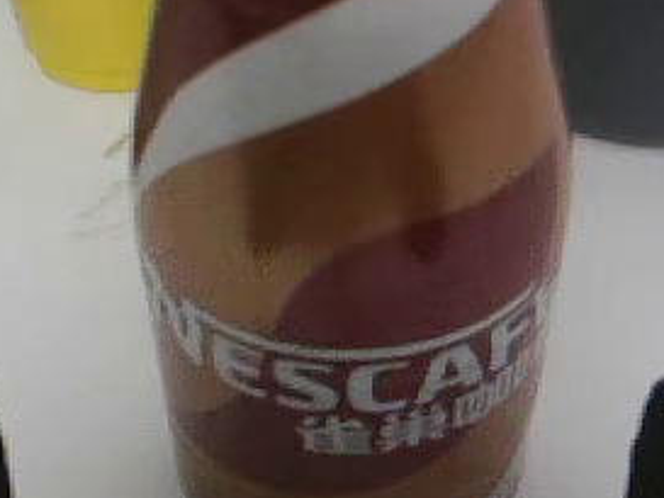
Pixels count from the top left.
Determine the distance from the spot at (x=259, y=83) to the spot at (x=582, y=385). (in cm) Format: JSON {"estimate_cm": 11.1}
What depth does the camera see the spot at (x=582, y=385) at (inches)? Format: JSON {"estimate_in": 8.2}
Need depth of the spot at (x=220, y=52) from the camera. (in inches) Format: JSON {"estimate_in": 4.7}
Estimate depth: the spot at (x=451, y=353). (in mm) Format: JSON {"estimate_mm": 138}
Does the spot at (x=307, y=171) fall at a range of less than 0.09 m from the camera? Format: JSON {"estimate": false}
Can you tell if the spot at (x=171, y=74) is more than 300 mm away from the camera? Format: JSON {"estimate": false}
